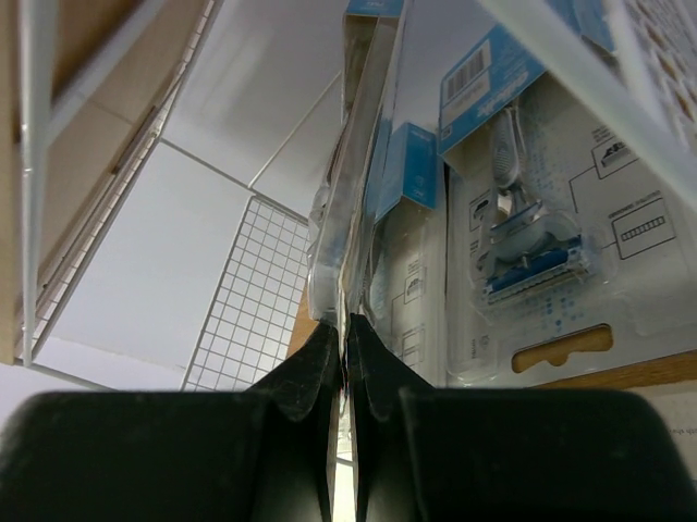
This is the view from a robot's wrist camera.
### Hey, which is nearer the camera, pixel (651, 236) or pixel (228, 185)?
Pixel (651, 236) is closer to the camera.

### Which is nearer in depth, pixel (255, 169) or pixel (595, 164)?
Pixel (595, 164) is nearer.

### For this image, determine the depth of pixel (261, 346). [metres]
Roughly 0.334 meters from the viewpoint.

